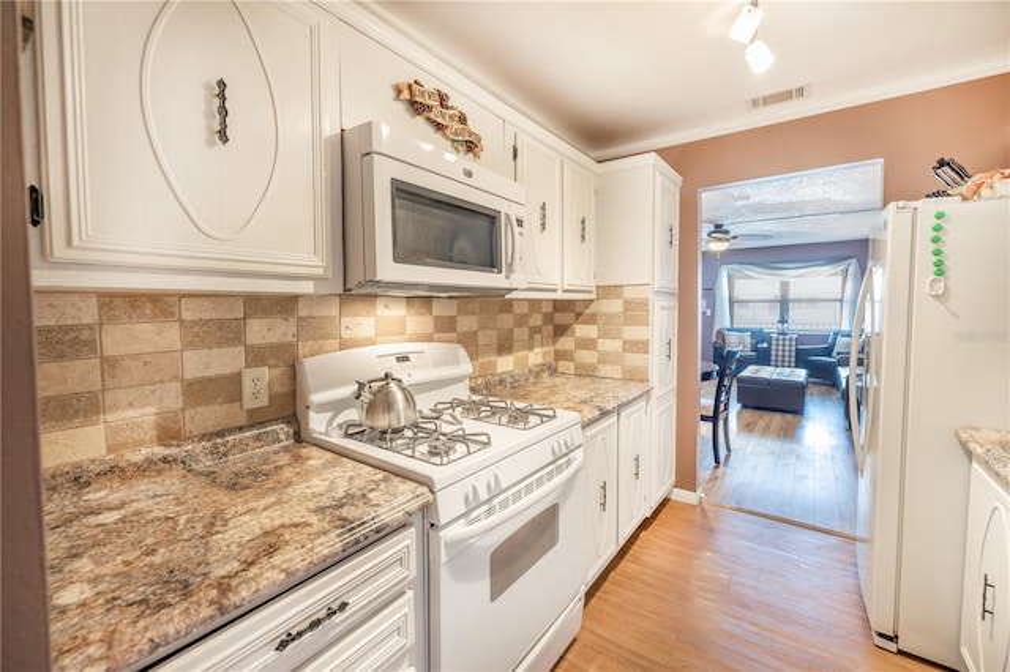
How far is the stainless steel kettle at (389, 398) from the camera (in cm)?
132.2
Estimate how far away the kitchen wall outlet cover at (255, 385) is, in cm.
131.2
